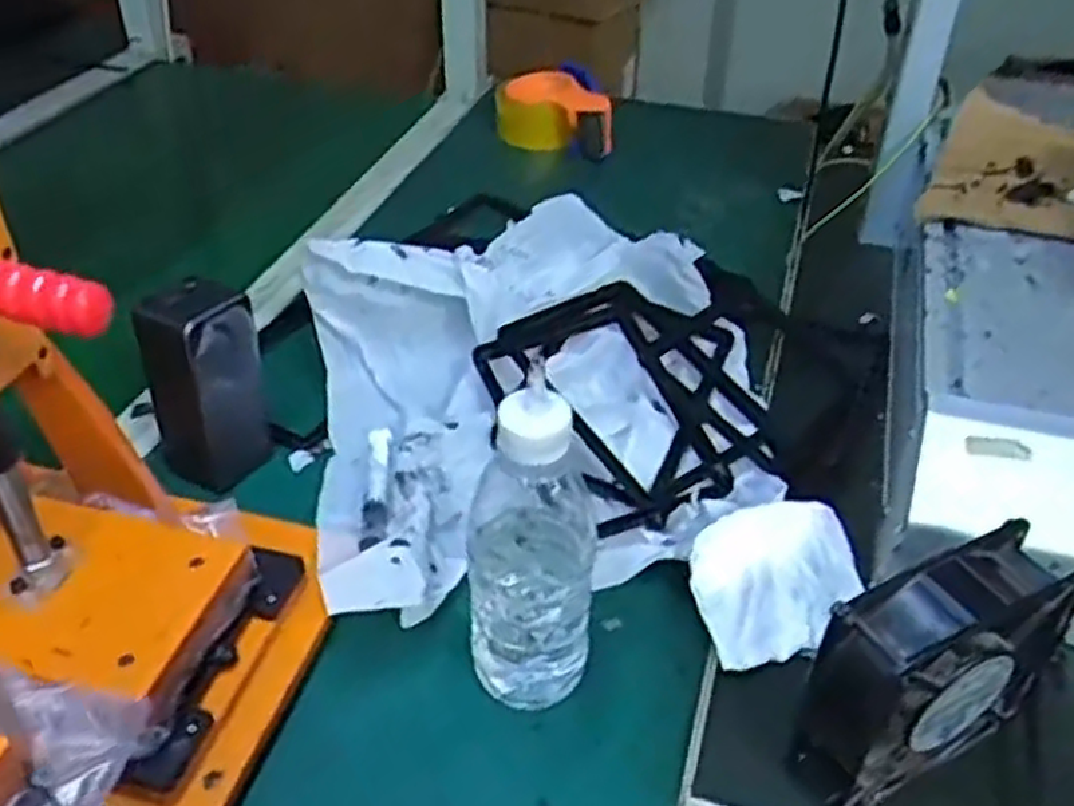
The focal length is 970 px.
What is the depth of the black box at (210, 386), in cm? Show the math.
Edge pixels: (182, 280), (234, 487)
Physical size ≈ 13.5 cm
Apparent size = √((234 - 182)² + (487 - 280)²) = 213 px
Distance from the camera = focal length · physical size / apparent size = 970 · 13.5 / 213 = 61.5 cm
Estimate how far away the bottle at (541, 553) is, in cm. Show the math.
Edge pixels: (537, 354), (537, 710)
Physical size ≈ 17.6 cm
Apparent size = 710 - 354 = 356 px
Distance from the camera = focal length · physical size / apparent size = 970 · 17.6 / 356 = 48.0 cm
